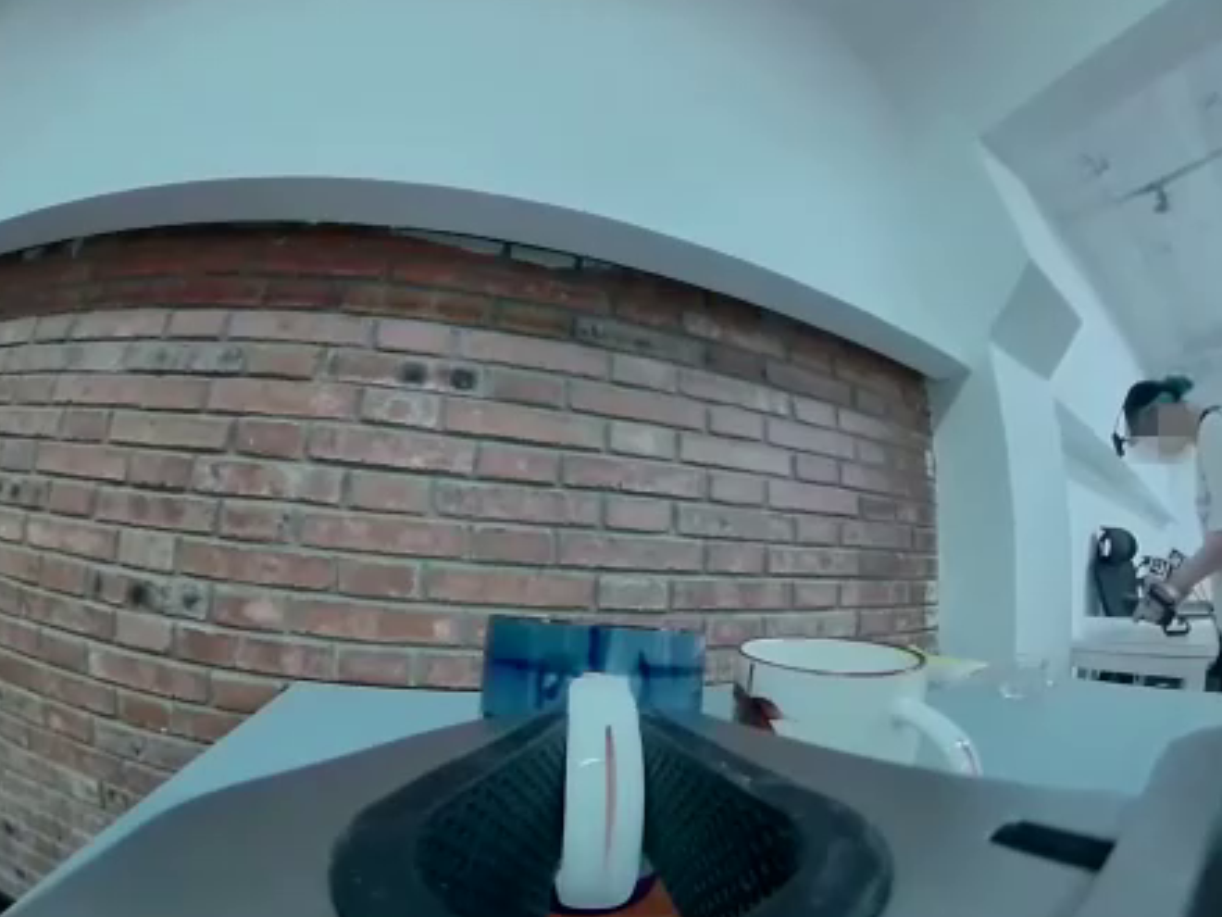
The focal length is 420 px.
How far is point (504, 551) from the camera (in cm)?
55.6
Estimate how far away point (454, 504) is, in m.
0.544
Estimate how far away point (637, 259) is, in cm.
58.8
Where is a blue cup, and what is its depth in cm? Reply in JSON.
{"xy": [531, 654], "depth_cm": 11.4}
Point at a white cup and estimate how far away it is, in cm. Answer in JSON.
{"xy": [840, 693], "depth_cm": 11.8}
